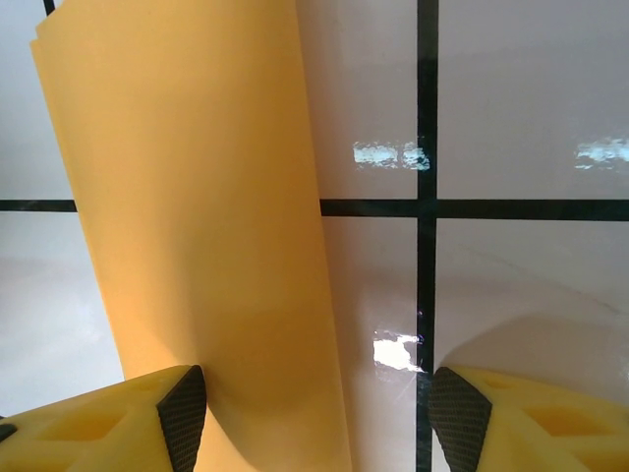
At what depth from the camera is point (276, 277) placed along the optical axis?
9.2 cm

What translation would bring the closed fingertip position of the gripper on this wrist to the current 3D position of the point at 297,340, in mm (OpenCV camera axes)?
(-6, -10, 3)

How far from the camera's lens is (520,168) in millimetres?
73

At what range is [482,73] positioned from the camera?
71 mm

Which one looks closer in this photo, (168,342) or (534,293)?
(534,293)

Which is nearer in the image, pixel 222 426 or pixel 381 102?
pixel 381 102

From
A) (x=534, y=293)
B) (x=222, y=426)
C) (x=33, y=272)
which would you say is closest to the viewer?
(x=534, y=293)

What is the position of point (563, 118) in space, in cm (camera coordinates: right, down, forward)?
(4.4, -2.2, 6.8)

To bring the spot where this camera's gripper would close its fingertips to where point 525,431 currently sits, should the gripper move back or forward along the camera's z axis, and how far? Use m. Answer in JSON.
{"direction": "back", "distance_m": 0.033}

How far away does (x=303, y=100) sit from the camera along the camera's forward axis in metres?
0.08

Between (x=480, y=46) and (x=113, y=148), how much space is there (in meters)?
0.09

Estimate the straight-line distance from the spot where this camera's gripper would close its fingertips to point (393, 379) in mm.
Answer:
17

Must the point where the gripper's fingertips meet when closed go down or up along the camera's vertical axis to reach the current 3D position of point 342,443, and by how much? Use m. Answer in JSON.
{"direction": "down", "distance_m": 0.021}

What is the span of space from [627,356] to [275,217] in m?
0.08

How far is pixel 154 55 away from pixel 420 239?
0.07m

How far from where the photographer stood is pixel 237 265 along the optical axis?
94 mm

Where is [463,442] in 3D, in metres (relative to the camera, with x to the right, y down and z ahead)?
(0.031, 0.042, 0.080)

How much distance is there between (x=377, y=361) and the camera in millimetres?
95

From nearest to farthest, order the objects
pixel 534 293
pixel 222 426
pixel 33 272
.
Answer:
pixel 534 293
pixel 222 426
pixel 33 272

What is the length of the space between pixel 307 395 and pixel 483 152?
0.234 feet

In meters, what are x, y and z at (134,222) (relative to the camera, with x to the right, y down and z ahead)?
(-0.050, -0.005, 0.108)

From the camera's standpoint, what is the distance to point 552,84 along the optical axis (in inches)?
2.65

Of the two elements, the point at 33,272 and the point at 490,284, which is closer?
the point at 490,284

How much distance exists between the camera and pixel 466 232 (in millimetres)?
79

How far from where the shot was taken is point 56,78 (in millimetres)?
108

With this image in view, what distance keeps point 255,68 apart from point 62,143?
0.237 feet

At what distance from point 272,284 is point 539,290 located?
57mm
